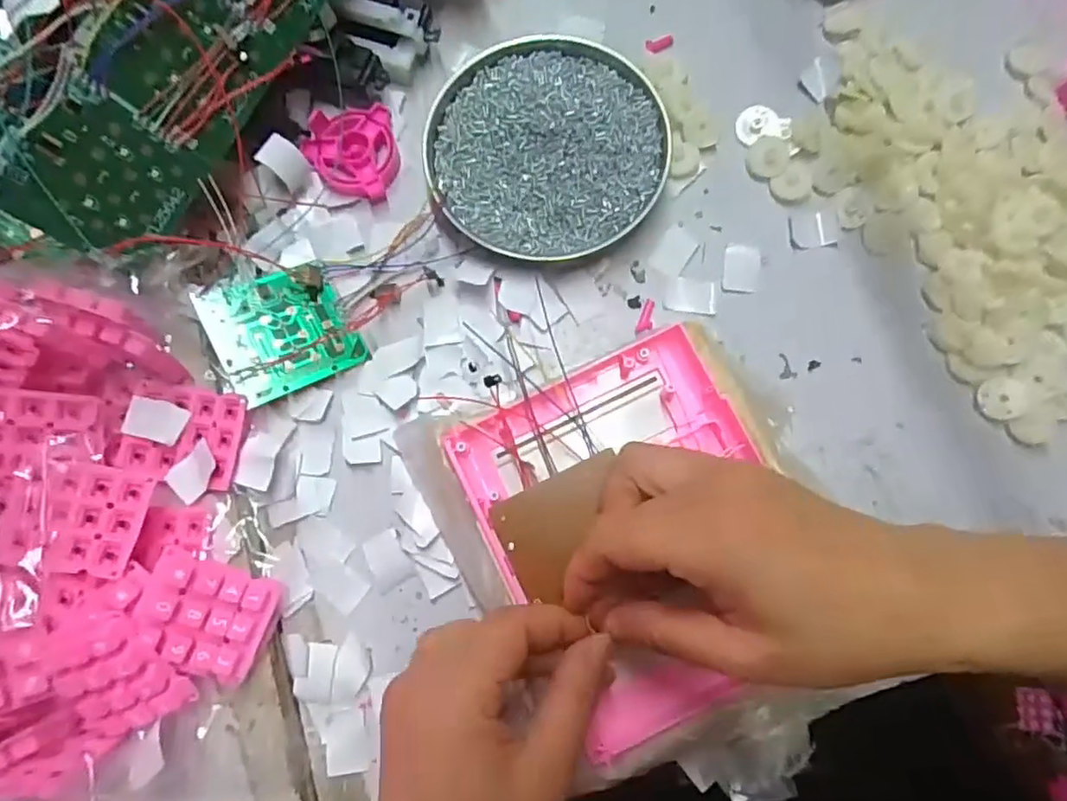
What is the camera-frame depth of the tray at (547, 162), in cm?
36.2
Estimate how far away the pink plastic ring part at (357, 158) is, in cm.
36.7
